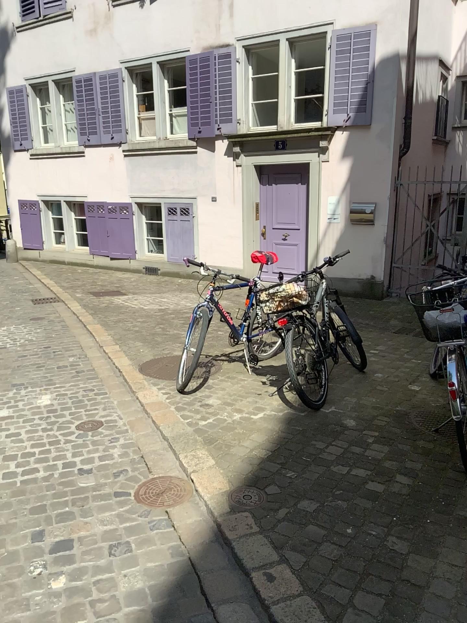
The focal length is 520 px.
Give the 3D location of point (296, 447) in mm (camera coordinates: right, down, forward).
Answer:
(362, 804, 3029)

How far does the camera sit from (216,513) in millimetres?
2434

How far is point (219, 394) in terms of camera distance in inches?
151

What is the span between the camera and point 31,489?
2.68 m

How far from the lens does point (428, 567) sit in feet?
6.74

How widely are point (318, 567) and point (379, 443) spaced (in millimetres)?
1257

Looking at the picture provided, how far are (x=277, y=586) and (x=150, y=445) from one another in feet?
4.52

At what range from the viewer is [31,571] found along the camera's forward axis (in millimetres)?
2080

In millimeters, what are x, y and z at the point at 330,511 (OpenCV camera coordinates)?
(446, 931, 2408)

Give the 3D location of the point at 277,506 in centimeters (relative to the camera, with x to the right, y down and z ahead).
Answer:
(20, 92, 244)

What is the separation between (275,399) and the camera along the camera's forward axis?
3760mm

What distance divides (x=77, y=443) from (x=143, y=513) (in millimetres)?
915

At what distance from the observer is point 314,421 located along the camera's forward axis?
3.43 metres

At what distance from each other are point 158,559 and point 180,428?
119 centimetres

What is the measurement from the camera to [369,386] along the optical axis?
4.16 meters

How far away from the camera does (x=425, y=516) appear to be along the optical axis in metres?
2.41
